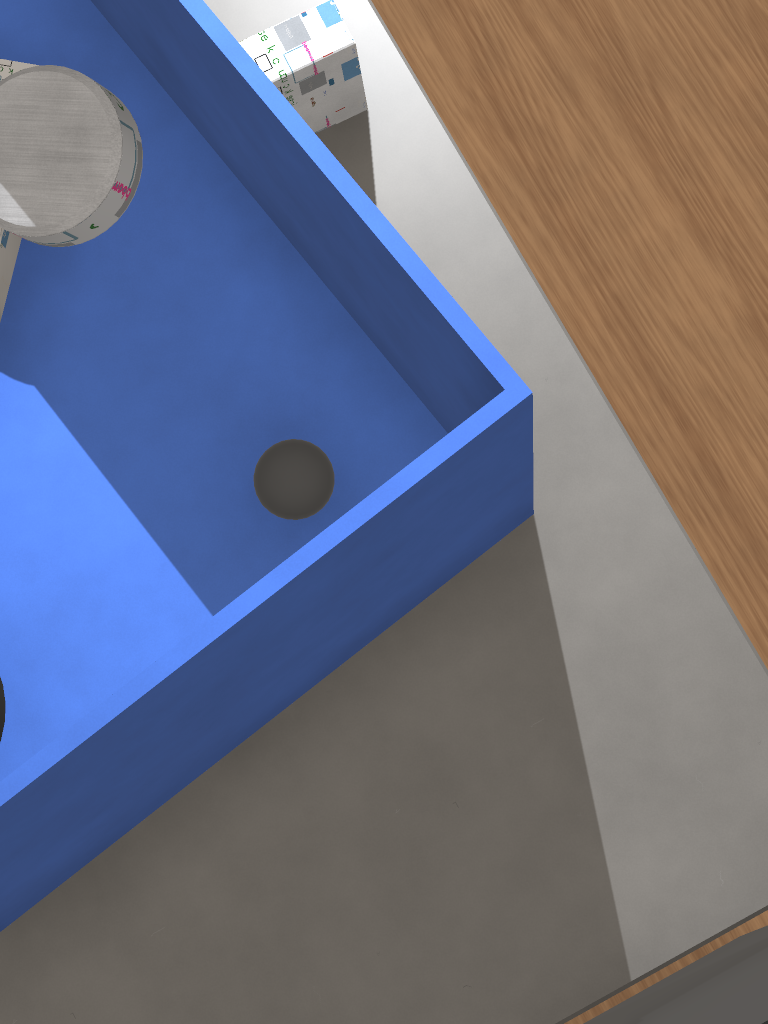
From the camera, how far is the ball at (294, 479) in millimetres? Leave out the unit. -> 1069
How much deeper does the point at (591, 46) sit in the image than the point at (107, 507) in millimetres? Leave out the unit. -> 1024
Checking: how far is the ball at (294, 479) from the can at (64, 156) in millimetres? Leave out the unit. -> 192
What is the depth value of the can at (64, 156) in millimetres? Leave out the unit. -> 1072
